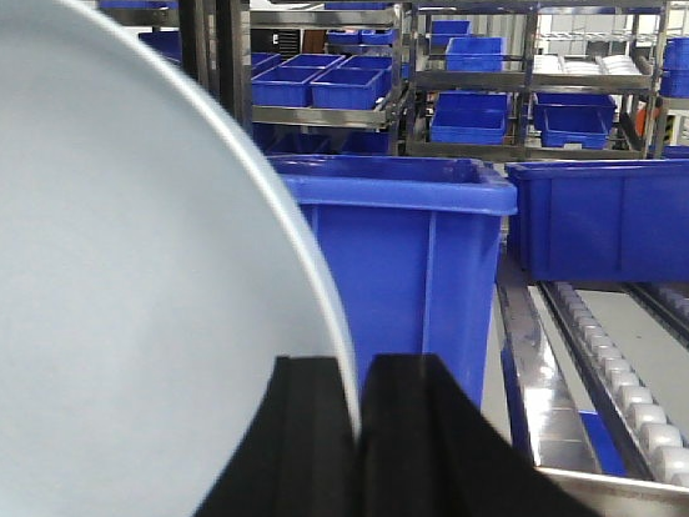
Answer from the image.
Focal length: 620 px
viewer distance to point (78, 421): 16 cm
point (95, 182) / point (121, 466) distance: 7 cm
point (121, 466) compared to point (320, 312), nearer: point (320, 312)
